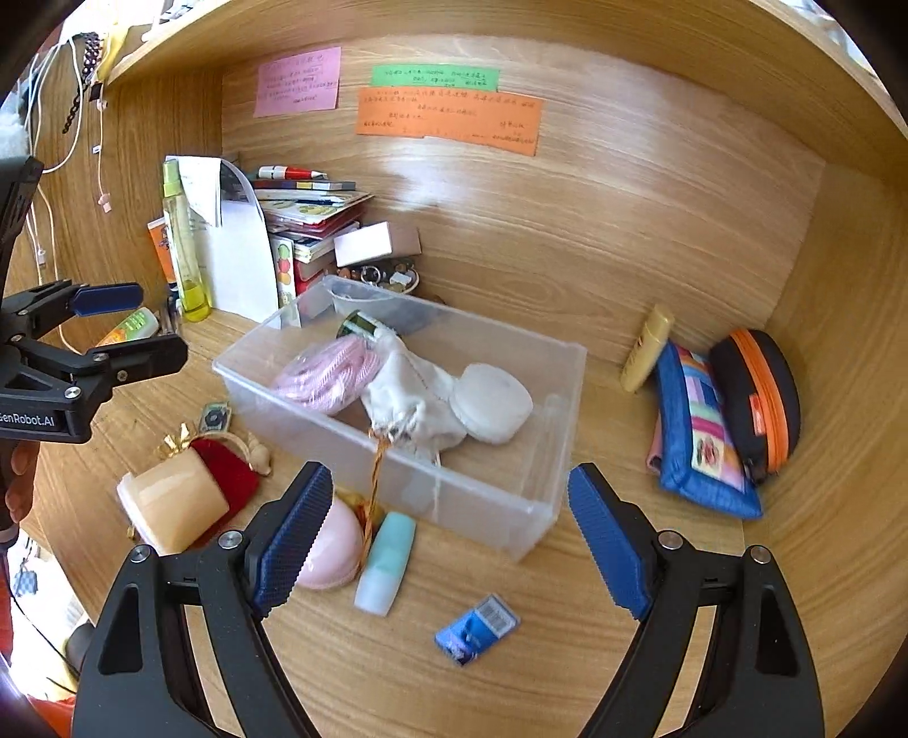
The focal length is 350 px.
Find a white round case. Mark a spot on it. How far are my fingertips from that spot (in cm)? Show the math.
Where the fingertips would meet: at (451, 474), depth ≈ 12.9 cm
White round case: at (491, 403), depth ≈ 27.4 cm
Forward = object depth - fingertip depth = 27.4 - 12.9 = 14.5 cm
Right of the fingertips ≈ 3.3 cm
Down from the fingertips ≈ -1.6 cm
Distance = sqrt(forward^2 + right^2 + down^2) = sqrt(14.5^2 + 3.3^2 + (-1.6)^2) = 15.0 cm
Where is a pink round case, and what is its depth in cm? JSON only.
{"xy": [334, 544], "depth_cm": 17.5}
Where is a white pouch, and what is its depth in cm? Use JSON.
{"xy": [414, 403], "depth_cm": 23.3}
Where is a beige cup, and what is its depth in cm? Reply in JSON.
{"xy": [171, 499], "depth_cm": 15.6}
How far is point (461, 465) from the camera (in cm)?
27.4
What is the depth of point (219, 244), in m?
0.338
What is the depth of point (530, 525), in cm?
17.6
